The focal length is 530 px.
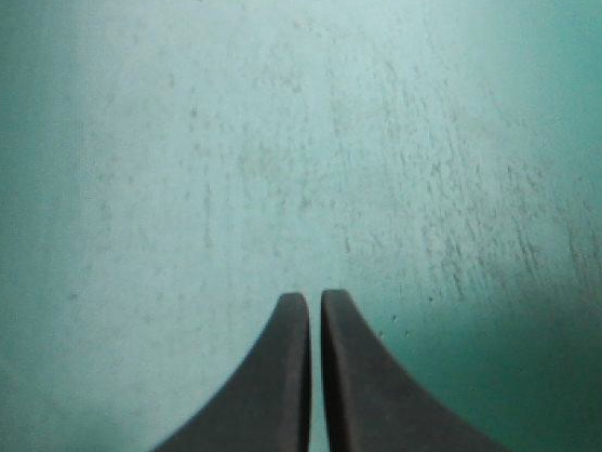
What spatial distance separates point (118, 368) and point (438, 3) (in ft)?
1.229

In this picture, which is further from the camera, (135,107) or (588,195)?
(588,195)

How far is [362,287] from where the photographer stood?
0.959 ft

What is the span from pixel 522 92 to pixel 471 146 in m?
0.100

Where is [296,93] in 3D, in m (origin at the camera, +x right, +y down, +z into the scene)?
(-0.003, -0.082, 0.326)

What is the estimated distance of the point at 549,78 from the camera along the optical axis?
467 millimetres

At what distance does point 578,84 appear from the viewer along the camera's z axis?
48.5 cm

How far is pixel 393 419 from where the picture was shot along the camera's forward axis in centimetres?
7.2

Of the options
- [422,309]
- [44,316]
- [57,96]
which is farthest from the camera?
[422,309]

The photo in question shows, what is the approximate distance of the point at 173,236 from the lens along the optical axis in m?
0.256

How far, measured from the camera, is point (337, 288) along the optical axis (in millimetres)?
285

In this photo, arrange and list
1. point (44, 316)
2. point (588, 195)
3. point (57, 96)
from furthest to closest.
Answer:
point (588, 195) → point (57, 96) → point (44, 316)

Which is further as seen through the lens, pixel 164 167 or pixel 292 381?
pixel 164 167

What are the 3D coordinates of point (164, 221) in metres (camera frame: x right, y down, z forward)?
(-0.065, -0.002, 0.257)

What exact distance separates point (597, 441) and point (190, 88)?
31.1 centimetres

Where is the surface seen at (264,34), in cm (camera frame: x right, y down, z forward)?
(-2.3, -12.2, 33.4)

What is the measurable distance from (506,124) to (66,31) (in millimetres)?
313

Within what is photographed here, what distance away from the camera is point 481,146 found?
0.386 m

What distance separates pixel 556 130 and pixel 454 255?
18.5 cm

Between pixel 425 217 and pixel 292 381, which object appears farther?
pixel 425 217

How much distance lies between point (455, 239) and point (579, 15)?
0.365 metres

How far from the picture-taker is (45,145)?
245 millimetres

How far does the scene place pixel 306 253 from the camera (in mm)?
285
